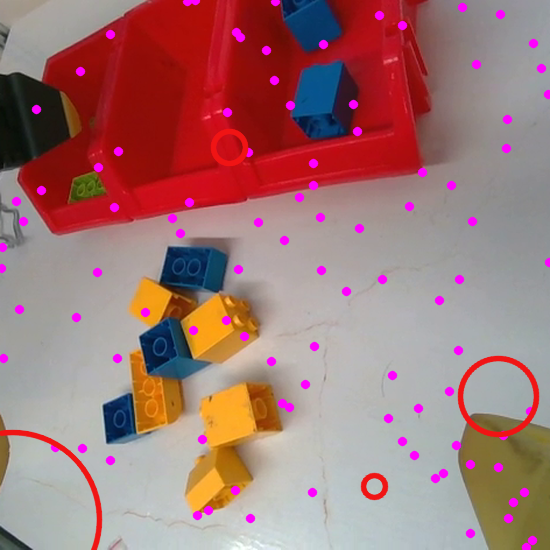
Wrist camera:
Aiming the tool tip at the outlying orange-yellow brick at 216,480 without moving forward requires 1 centimetre left and 17 centimetres down.
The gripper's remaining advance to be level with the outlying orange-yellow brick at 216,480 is 12 centimetres.
